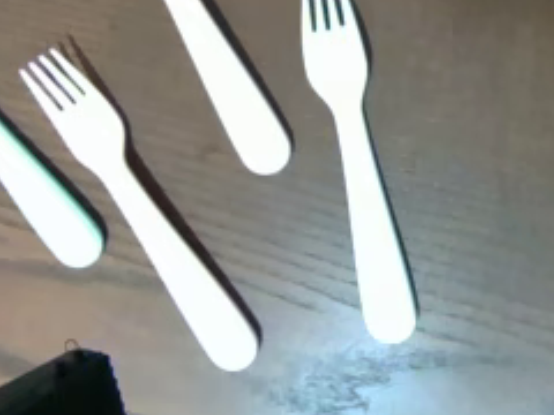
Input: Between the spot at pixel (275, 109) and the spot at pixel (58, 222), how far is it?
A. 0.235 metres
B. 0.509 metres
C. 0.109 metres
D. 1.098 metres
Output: C. 0.109 metres
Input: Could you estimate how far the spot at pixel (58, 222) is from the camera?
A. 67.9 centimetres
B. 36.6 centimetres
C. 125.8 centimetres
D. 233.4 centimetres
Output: B. 36.6 centimetres
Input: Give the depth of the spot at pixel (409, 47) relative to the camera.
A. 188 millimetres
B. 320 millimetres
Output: B. 320 millimetres
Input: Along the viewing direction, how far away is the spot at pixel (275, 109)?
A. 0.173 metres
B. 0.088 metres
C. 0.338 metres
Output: C. 0.338 metres
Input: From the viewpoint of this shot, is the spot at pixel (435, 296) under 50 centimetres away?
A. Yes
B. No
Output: A. Yes
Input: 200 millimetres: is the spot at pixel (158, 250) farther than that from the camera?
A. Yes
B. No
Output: A. Yes
